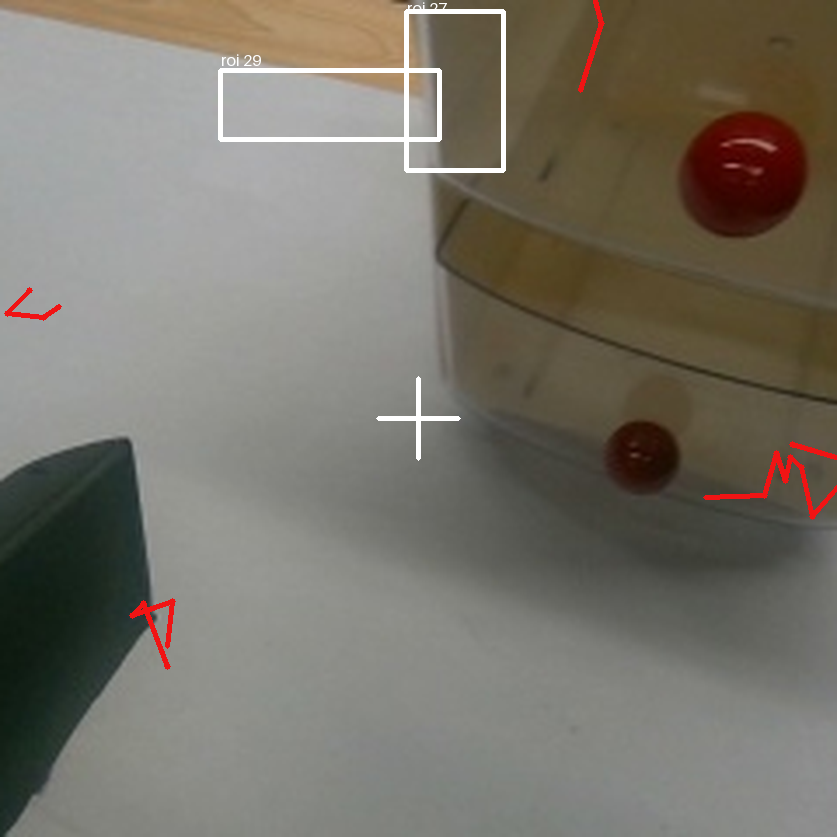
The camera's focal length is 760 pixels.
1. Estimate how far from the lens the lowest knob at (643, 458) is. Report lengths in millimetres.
Around 177 millimeters
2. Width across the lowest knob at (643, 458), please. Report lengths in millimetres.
Around 17 millimeters
